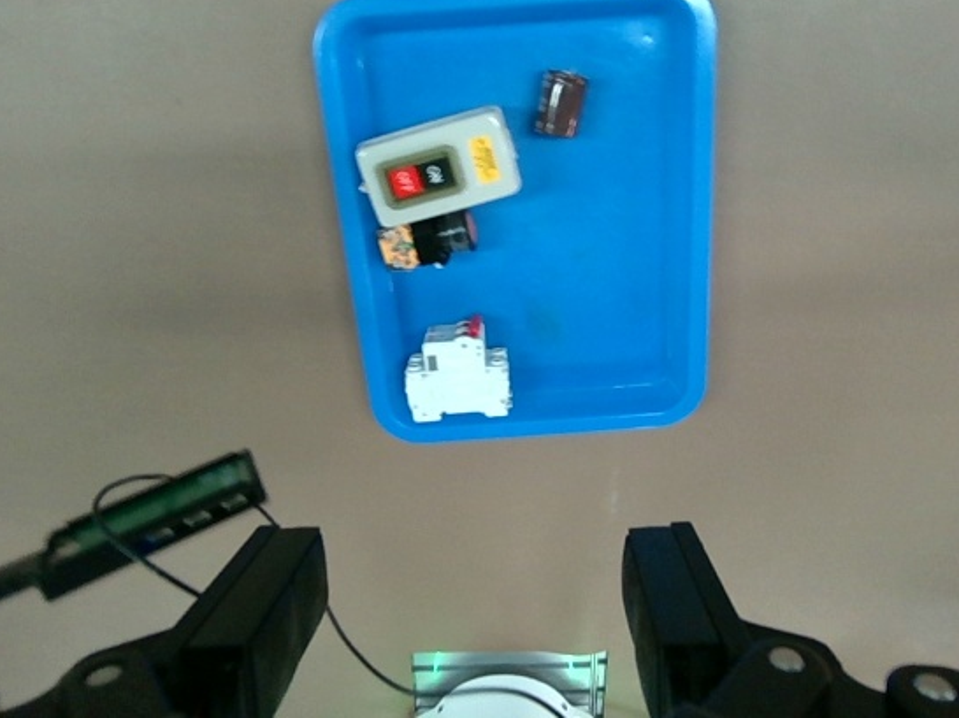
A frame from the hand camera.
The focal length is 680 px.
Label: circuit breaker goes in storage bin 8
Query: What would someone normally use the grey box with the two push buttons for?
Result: It is used to switch electrical equipment on and off.
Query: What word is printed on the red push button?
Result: OFF
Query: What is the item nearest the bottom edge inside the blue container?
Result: A white circuit breaker
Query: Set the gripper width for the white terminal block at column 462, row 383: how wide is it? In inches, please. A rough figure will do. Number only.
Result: 3
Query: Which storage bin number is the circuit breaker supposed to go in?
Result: The circuit breaker should go in storage bin 8.
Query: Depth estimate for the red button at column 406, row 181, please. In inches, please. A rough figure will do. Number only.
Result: 18
